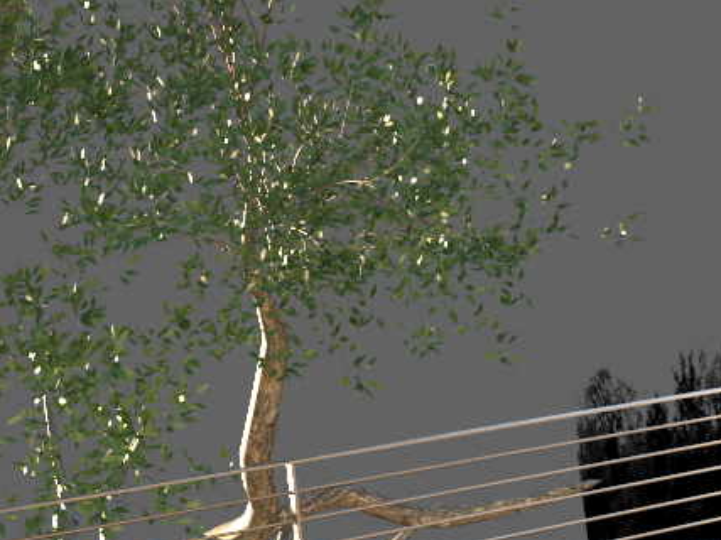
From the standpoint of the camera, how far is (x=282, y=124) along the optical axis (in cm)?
791

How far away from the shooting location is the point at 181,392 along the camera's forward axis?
7.33 metres

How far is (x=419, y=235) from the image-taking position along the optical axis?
27.1 feet

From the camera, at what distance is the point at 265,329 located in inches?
366

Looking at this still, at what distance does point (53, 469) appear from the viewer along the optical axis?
7.70 metres

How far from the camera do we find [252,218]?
6.37 metres

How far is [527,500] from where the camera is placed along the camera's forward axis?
11818mm
